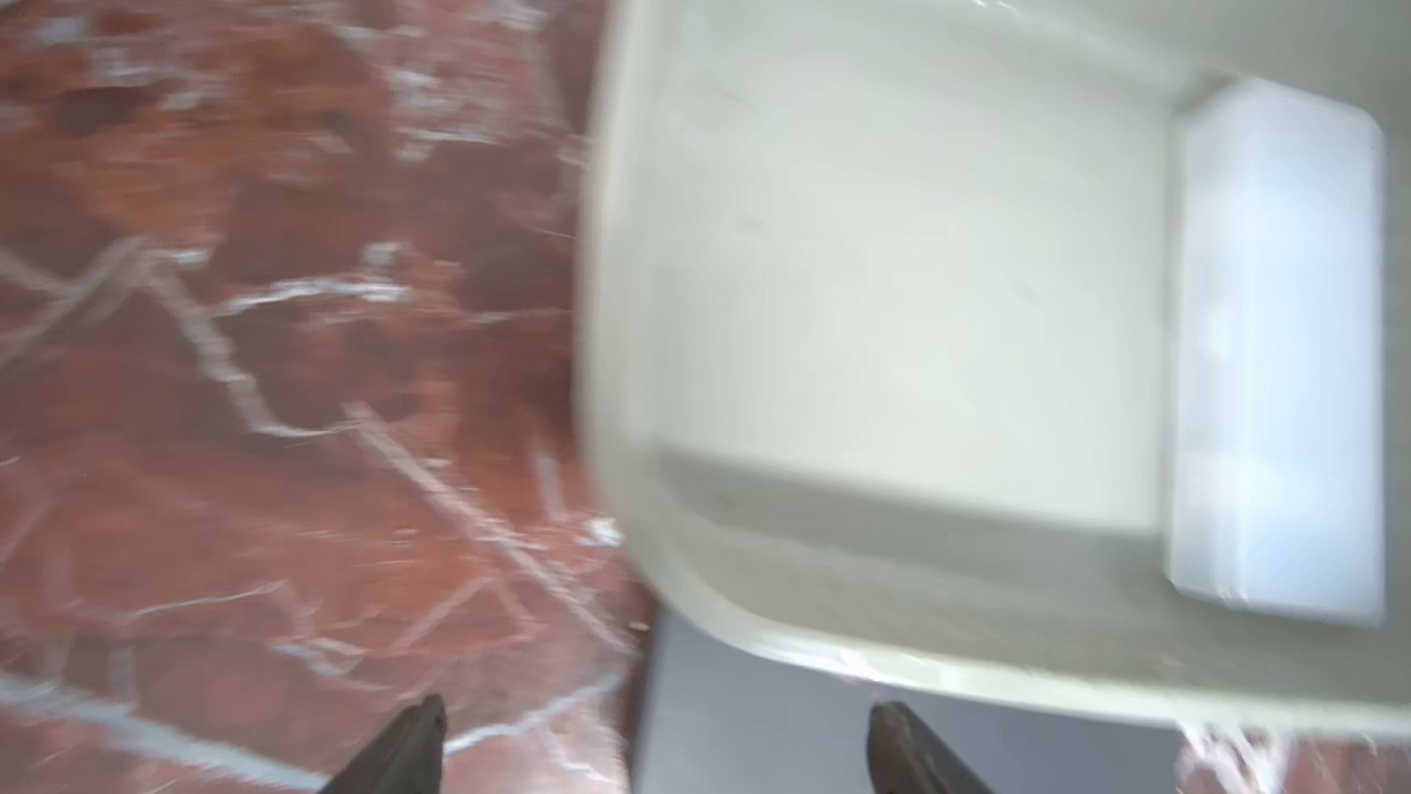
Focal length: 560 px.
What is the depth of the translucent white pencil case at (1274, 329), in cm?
20.7
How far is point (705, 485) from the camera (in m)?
0.201
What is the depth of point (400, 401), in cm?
18.4
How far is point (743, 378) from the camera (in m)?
0.205
